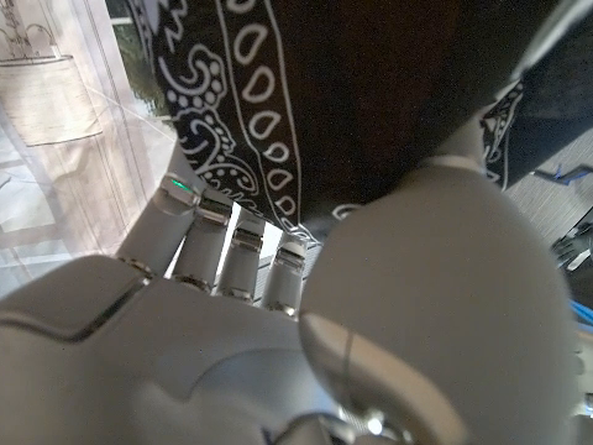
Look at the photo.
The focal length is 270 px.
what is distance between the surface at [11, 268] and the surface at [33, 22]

Around 40 cm.

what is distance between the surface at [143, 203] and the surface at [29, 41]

Around 25 cm.

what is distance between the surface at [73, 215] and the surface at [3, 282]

Around 20 cm.

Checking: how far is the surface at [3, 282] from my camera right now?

Around 47 cm.

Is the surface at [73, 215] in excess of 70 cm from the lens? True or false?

False.

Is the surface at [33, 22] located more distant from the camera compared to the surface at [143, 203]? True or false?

False.

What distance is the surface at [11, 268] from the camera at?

Around 46 cm.

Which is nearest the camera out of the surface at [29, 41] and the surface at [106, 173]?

The surface at [29, 41].

